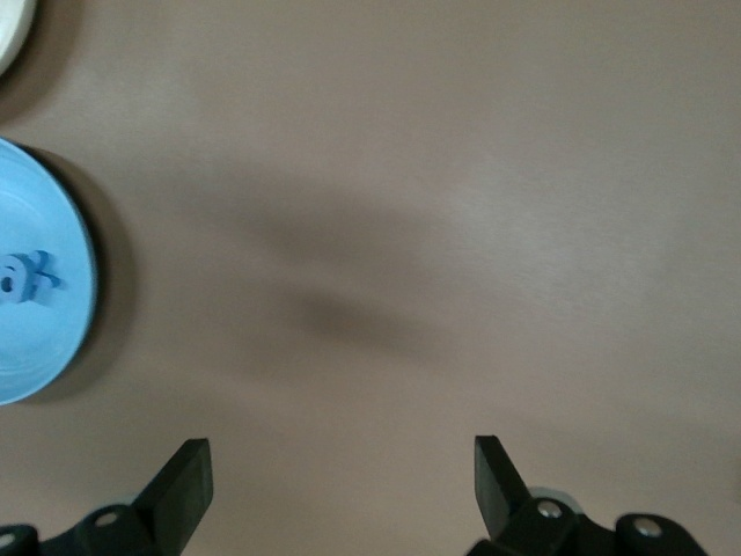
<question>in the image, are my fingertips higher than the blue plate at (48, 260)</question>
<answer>No.</answer>
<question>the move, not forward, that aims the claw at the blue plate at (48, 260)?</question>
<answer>Roughly 0.226 meters to the left and 0.055 meters up.</answer>
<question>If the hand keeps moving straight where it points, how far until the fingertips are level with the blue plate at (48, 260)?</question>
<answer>Approx. 0.171 meters.</answer>
